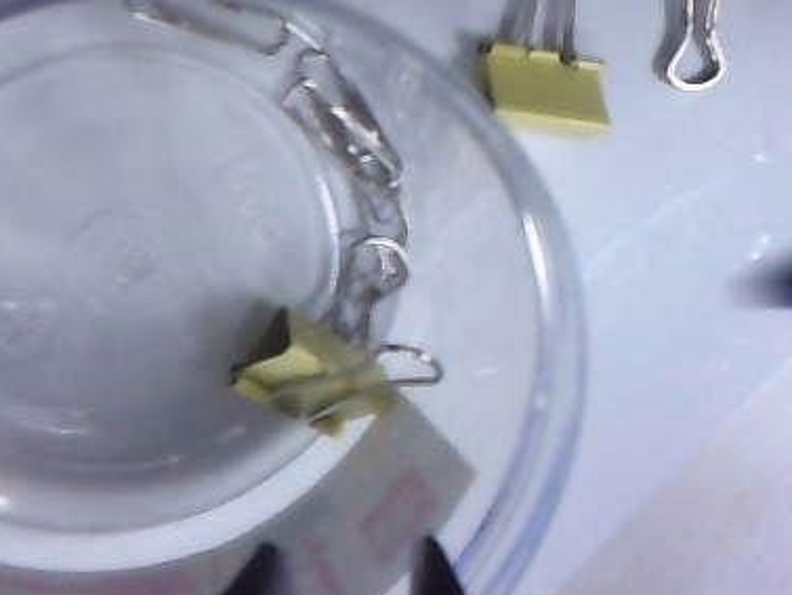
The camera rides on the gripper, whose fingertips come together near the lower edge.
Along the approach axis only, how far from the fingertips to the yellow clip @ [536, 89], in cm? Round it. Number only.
10
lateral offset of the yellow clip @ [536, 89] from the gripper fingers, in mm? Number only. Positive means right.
25
